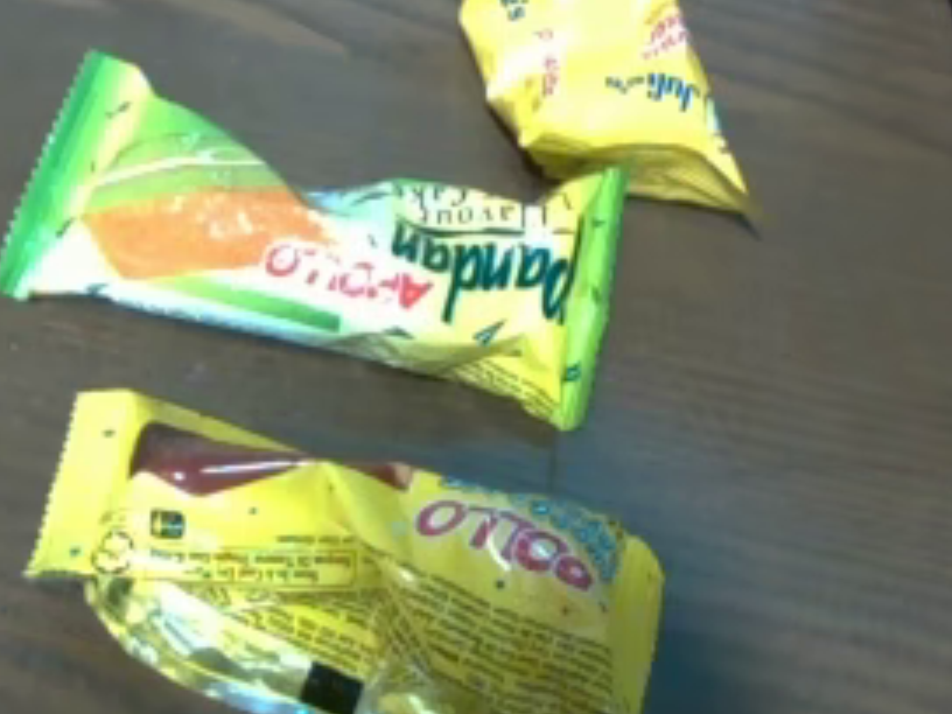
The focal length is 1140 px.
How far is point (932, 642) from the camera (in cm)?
21.8
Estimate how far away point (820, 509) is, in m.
0.231
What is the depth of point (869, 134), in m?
0.293
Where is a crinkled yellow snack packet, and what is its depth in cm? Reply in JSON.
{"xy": [407, 610], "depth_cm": 18.4}
